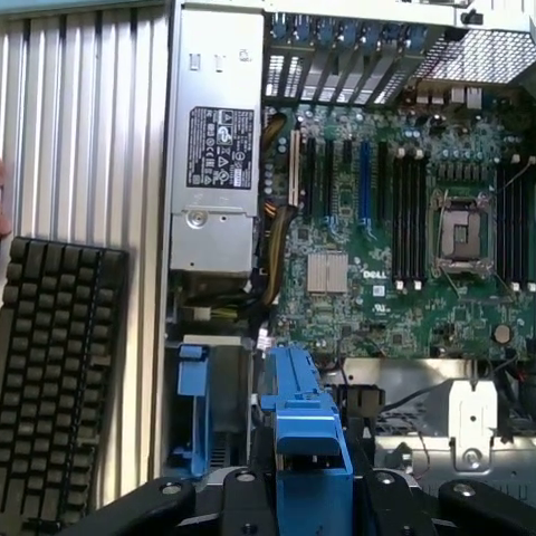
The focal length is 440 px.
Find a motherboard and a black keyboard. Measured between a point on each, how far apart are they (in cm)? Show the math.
Motherboard: at (404, 235), depth ≈ 49.9 cm
Black keyboard: at (41, 381), depth ≈ 46.1 cm
Gap in the image plane ≈ 42.4 cm
Depth gap = 49.9 − 46.1 = 3.8 cm
Straight-line distance = √(gap in the image plane² + depth gap²) = √(42.4² + 3.8²) = 42.6 cm
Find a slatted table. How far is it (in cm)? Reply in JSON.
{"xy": [59, 134], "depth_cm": 50.5}
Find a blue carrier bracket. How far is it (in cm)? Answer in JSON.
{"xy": [304, 437], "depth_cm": 10.6}
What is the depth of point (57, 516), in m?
0.448
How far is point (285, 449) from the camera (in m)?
0.106
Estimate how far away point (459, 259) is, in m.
0.501
